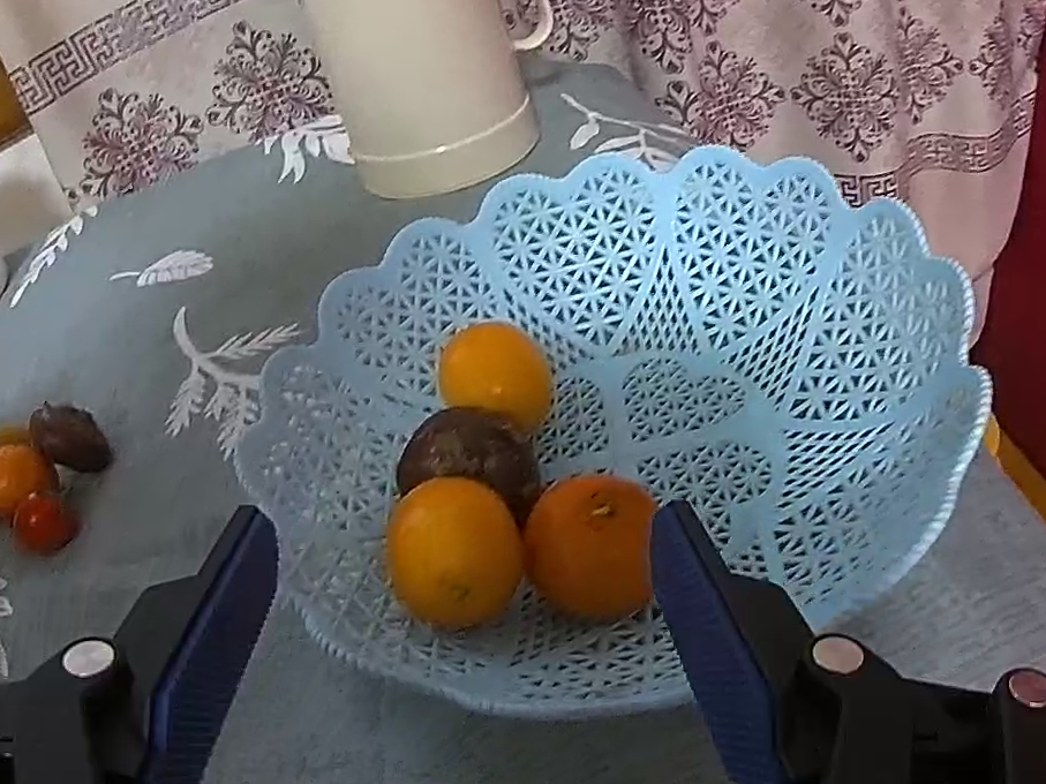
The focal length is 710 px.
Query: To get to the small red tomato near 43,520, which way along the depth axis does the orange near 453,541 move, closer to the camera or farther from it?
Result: farther
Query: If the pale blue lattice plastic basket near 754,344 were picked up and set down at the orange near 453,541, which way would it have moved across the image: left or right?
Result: left
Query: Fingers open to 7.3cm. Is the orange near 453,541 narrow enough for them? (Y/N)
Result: Y
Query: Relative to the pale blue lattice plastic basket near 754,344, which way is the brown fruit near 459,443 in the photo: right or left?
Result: left
